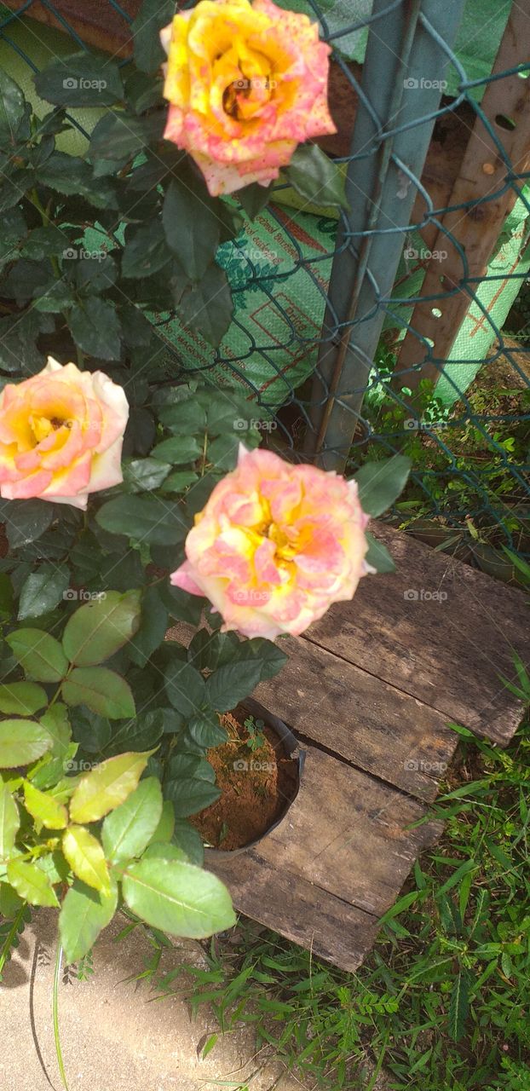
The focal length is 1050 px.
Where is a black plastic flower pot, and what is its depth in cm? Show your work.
Position in the image: (289, 752)
Edge pixels: (248, 850), (283, 721)
Span in the image = √((283 − 248)² + (850 − 721)²) = 134 px
Physical span ≈ 11.2 cm
Distance from the camera = focal length × physical span ÷ span in the image = 1050 × 11.2 ÷ 134 = 87.8 cm
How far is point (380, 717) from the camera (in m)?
0.89
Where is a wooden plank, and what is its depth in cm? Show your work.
Position in the image: (355, 717)
Edge pixels: (181, 623), (445, 767)
Span in the image = √((445 − 181)² + (767 − 623)²) = 301 px
Physical span ≈ 25.7 cm
Distance from the camera = focal length × physical span ÷ span in the image = 1050 × 25.7 ÷ 301 = 89.7 cm
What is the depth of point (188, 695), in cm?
68.2
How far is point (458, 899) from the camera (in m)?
0.91
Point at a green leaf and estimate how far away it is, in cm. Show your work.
Position in the image: (178, 898)
Edge pixels: (123, 877), (234, 919)
Span in the image = √((234 − 123)² + (919 − 877)²) = 119 px
Physical span ≈ 6.3 cm
Distance from the camera = focal length × physical span ÷ span in the image = 1050 × 6.3 ÷ 119 = 55.6 cm
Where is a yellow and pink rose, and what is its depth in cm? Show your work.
Position in the image: (276, 545)
Edge pixels: (209, 598), (354, 484)
Span in the image = √((354 − 209)² + (598 − 484)²) = 184 px
Physical span ≈ 9.0 cm
Distance from the camera = focal length × physical span ÷ span in the image = 1050 × 9.0 ÷ 184 = 51.4 cm
